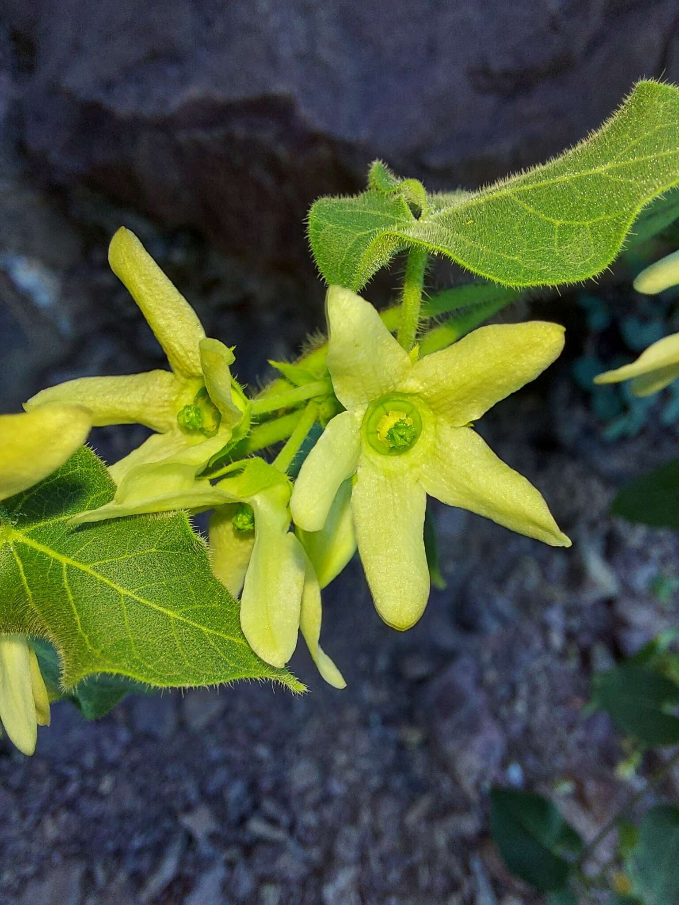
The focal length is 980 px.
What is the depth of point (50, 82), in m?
0.168
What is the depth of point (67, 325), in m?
0.217
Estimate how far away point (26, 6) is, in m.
0.155
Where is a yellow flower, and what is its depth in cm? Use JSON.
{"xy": [418, 443], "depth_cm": 9.4}
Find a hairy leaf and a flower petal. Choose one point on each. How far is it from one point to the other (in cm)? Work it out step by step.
Hairy leaf: pixel (532, 837), depth ≈ 15.4 cm
Flower petal: pixel (273, 580), depth ≈ 8.7 cm
Offset in the image plane ≈ 6.1 cm
Depth offset = 15.4 − 8.7 = 6.7 cm
Straight-line distance = √(offset in the image plane² + depth offset²) = √(6.1² + 6.7²) = 9.1 cm
